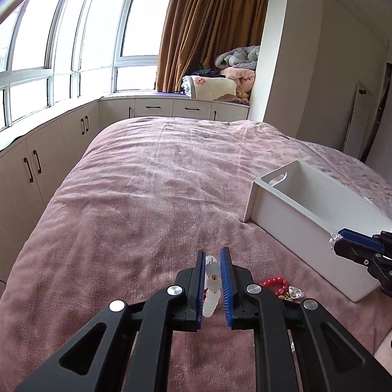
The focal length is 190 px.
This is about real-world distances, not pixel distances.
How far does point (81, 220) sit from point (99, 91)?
2309 millimetres

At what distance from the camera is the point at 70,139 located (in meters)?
1.02

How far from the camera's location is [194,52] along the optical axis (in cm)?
154.8

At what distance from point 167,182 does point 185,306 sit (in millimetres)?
351

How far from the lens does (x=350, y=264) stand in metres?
0.19

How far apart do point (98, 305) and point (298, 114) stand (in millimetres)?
1801

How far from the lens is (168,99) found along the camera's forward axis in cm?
151.8

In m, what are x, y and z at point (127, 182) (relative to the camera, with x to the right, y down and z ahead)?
(-0.151, -0.031, 0.392)

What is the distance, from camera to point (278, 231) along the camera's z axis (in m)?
0.31

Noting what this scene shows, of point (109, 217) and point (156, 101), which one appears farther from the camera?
point (156, 101)

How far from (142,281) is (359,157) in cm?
280.3

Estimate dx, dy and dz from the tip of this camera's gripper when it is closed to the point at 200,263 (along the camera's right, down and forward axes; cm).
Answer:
(-0.7, -0.4, -2.4)

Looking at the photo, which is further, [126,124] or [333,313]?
[126,124]

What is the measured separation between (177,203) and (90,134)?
1.42 metres

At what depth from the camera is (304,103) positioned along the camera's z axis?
1.30 m

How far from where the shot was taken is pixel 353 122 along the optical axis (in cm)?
145.3

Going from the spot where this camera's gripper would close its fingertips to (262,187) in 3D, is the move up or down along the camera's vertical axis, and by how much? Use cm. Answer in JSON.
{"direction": "up", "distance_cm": 5.8}

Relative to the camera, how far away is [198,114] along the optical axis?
64.26 inches

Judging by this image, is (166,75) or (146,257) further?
(166,75)

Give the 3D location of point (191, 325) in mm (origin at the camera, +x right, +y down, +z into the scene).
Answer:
(-3, 54, 64)

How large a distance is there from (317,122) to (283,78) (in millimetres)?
638

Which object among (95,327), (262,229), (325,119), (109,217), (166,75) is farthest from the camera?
(166,75)

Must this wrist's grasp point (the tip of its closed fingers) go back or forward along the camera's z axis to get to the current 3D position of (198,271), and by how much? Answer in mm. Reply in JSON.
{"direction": "back", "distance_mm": 32}

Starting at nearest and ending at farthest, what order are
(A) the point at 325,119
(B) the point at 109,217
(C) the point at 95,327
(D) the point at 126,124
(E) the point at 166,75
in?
(C) the point at 95,327 < (B) the point at 109,217 < (D) the point at 126,124 < (A) the point at 325,119 < (E) the point at 166,75

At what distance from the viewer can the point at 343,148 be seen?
1.66 metres

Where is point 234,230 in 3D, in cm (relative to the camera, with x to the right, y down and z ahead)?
(6.9, 6.0, 32.2)

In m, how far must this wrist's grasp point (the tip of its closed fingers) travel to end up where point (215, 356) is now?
0.15
